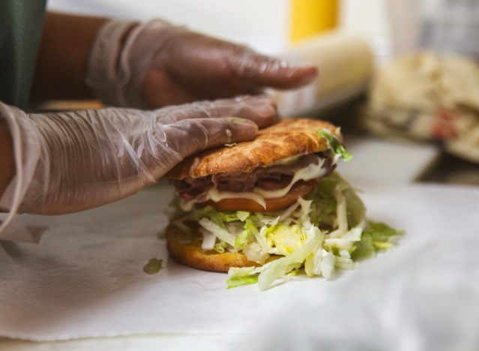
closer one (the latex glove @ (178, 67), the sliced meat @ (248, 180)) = sliced meat
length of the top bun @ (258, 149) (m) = 0.107
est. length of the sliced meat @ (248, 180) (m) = 0.095
